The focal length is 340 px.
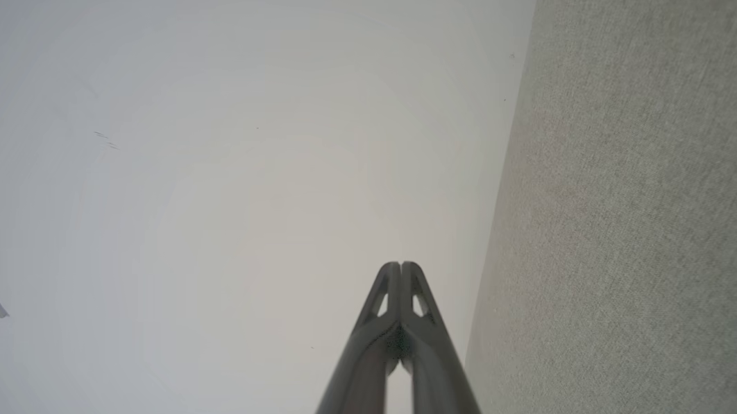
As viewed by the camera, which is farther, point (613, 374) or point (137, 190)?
point (137, 190)

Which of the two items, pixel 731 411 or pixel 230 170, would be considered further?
pixel 230 170

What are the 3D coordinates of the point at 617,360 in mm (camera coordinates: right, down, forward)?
(137, 84, 174)

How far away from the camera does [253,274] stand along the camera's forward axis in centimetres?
70.3

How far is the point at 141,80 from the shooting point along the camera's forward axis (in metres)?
0.562

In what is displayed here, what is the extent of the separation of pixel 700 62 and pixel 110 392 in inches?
43.82

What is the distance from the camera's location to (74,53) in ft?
1.772

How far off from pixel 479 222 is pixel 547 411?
16.03 inches

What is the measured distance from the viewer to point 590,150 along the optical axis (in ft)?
0.664

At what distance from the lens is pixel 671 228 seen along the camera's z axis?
0.465ft

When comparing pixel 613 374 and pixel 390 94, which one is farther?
pixel 390 94

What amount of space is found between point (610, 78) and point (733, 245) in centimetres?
11.4

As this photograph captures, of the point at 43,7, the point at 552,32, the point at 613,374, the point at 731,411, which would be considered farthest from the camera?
the point at 43,7

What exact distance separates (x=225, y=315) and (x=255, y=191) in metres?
0.286

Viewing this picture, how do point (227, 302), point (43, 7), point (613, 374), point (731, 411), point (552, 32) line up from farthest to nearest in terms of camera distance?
point (227, 302) > point (43, 7) > point (552, 32) > point (613, 374) > point (731, 411)

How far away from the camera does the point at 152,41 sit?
21.08 inches

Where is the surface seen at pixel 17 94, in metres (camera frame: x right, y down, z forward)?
(-0.555, -0.178, 0.564)

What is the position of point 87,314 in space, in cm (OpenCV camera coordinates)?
(-57.2, 21.9, 72.5)

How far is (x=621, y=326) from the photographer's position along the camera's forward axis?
0.172 m

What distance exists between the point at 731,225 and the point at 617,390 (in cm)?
11.1

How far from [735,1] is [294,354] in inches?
32.30

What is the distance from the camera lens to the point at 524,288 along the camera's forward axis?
0.291 metres

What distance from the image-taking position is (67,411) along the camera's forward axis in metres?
0.836
